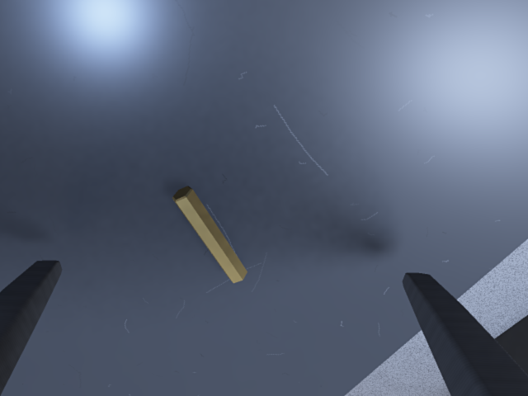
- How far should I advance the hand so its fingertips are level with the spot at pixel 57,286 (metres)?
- 0.01 m
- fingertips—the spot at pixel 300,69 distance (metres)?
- 0.06 m
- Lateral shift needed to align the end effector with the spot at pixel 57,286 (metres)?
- 0.06 m left
